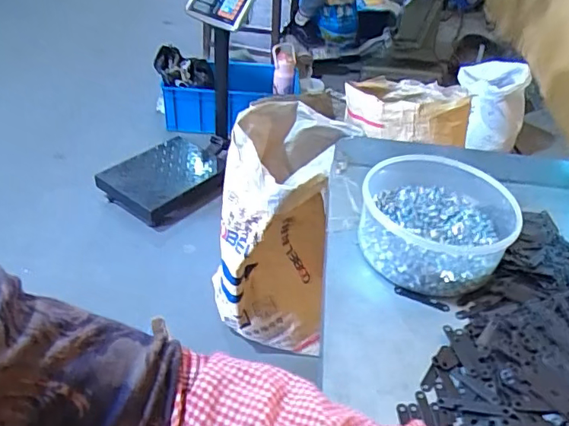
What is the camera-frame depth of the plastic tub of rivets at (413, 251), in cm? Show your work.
Opposite edges: (357, 225), (522, 224)
True size across the line of sight ≈ 16.6 cm
Apparent size = √((522 − 357)² + (225 − 224)²) = 165 px
Focal length ≈ 520 px
Distance from the camera = focal length × true size / apparent size = 520 × 16.6 / 165 = 52.3 cm
